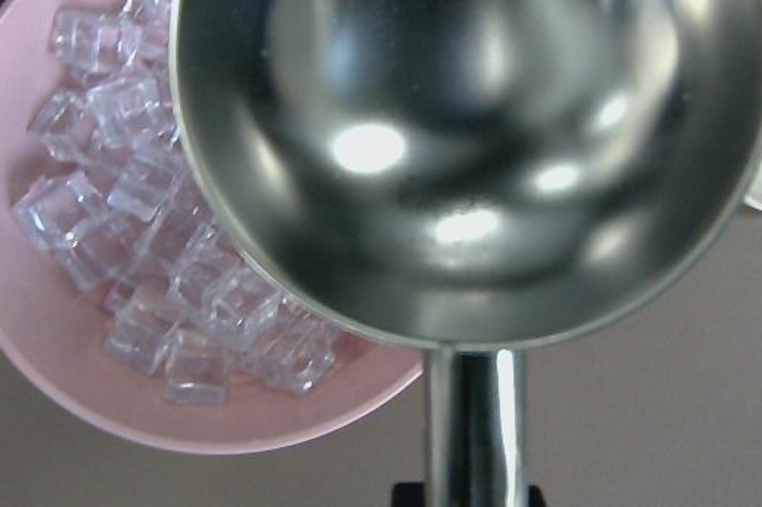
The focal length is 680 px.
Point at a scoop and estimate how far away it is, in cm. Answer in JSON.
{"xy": [465, 98], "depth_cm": 12.5}
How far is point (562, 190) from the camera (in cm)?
12.4
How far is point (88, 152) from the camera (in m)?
0.302
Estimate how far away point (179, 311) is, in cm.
29.3
